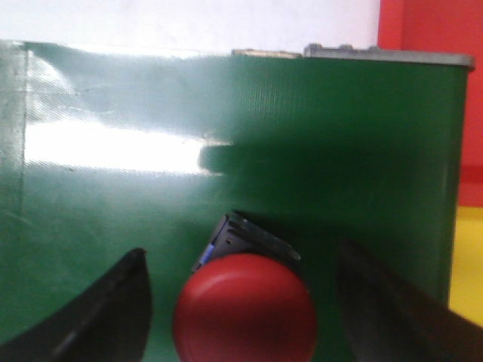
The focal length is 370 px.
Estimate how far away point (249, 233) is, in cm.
14.8
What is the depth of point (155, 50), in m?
0.171
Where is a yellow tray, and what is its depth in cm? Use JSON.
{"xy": [469, 263], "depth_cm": 23.9}
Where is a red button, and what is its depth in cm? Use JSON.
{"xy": [246, 317], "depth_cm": 10.2}
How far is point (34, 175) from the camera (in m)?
0.172
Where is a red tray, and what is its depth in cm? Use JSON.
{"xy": [438, 26], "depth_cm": 23.8}
